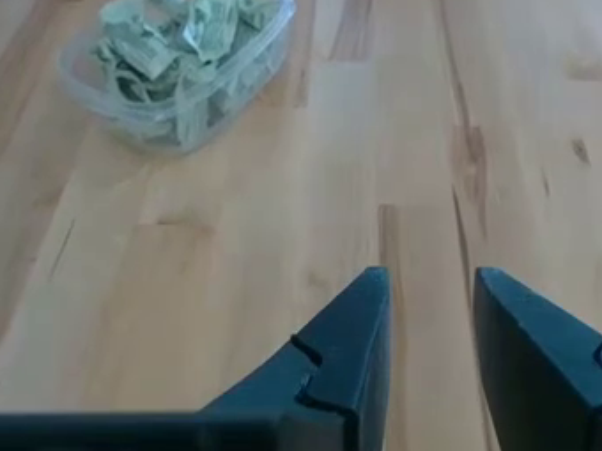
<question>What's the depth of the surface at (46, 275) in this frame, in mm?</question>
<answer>Approximately 313 mm.</answer>
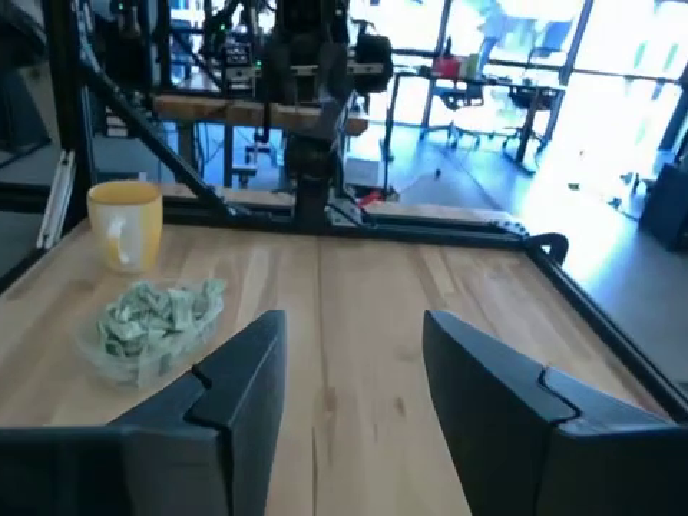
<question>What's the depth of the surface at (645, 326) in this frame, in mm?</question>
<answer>Approximately 2145 mm.</answer>
